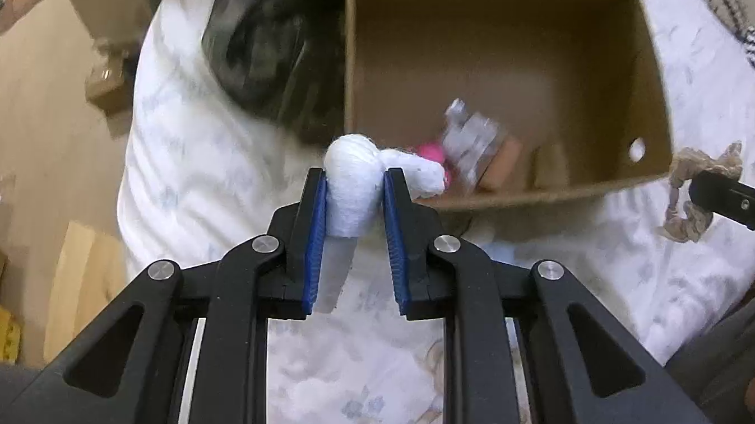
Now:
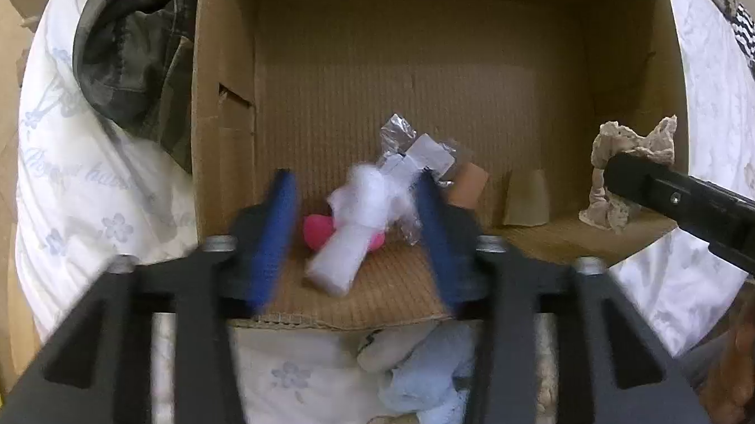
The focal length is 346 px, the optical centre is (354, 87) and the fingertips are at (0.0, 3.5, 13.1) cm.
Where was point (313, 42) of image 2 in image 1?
[396, 53]
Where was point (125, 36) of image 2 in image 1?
[254, 40]
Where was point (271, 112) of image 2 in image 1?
[368, 99]
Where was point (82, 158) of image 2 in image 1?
[205, 131]
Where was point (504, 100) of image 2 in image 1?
[533, 93]
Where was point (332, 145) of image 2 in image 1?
[410, 123]
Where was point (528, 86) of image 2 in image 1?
[549, 85]
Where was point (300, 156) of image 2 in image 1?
[388, 130]
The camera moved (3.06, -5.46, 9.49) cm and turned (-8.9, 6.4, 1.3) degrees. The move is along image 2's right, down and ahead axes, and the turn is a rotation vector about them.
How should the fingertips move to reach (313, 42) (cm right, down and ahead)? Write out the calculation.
Same point in image 1: (396, 53)
Lens distortion: small
Corrected for the turn = (396, 53) rotated by (8.9, -6.4, -1.3) degrees = (356, -3)
Disparity in y = -3 - 42 = -45 px
Pixels from centre = -3 - 87 = -90 px
Depth = (focal length · move down - pixels from centre · move ahead) / disparity = (346 · (-5.46) - (-90) · 9.49) / (-45) = (-1889.16 - (-854.1)) / (-45) = -1035.06 / (-45) = 23.0 cm
Right of the camera = (x - centre x) · depth / focal length = (313 - 354) · 23.0 / 346 = -2.7 cm
Down from the camera = (y - centre y) · depth / focal length = (42 - 87) · 23.0 / 346 = -3.0 cm
Offset = (right, down, depth) - fingertips = (-2.7, -3.0, 23.0) - (0.0, 3.5, 13.1) = (-2.7, -6.5, 9.9) cm
If I closed now, would that point be between the fingertips? no
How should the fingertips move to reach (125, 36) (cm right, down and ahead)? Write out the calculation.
Same point in image 1: (254, 40)
Lens distortion: too large to triangulate
Estimated depth ≈ 20.8 cm
Right of the camera ≈ -16.5 cm
Down from the camera ≈ -3.7 cm
Offset = (right, down, depth) - fingertips = (-16.5, -3.7, 20.8) - (0.0, 3.5, 13.1) = (-16.5, -7.2, 7.7) cm
If I closed now, would that point be between the fingertips? no
